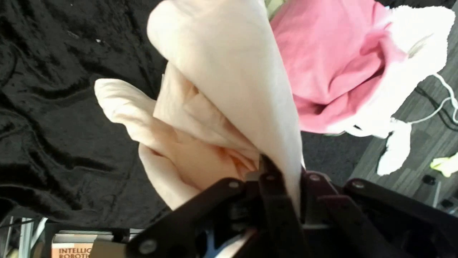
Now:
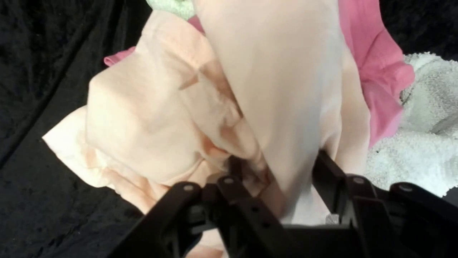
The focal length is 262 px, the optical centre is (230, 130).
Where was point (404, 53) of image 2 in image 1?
[383, 4]
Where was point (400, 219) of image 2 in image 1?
on the gripper
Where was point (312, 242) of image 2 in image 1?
on the gripper
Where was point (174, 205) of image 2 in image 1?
on the gripper
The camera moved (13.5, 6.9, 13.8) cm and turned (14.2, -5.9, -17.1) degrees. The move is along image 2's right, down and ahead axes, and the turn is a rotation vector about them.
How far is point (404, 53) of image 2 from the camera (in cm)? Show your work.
Same point in image 1: (383, 4)
Lens distortion: small
With the camera's turn undone = (383, 4) rotated by (-14.2, 5.9, 17.1) degrees = (432, 123)
Shift in y = 123 - 53 = 70 px
Pixels from centre = 123 - 130 = -7 px
Depth = (focal length * move down - pixels from centre * move ahead) / shift = (262 * 6.9 - (-7) * 13.8) / 70 = (1807.8 - (-96.6)) / 70 = 1904.4 / 70 = 27.2 cm
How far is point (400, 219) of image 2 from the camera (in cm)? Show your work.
Same point in image 1: it moves with the camera, so can't triangulate
Depth by eye ≈ 11.4 cm
